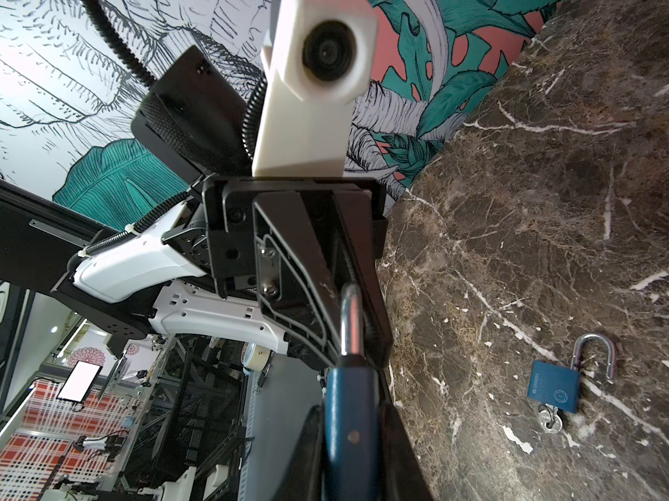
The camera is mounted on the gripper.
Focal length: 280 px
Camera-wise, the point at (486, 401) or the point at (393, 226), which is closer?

point at (486, 401)

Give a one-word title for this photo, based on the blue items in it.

Padlocks

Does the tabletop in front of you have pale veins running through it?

Yes, it does.

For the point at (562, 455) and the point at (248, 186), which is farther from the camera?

point at (562, 455)

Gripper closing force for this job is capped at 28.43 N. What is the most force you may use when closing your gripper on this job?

28.43 N

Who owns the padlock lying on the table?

I can't tell who owns it from this photo.

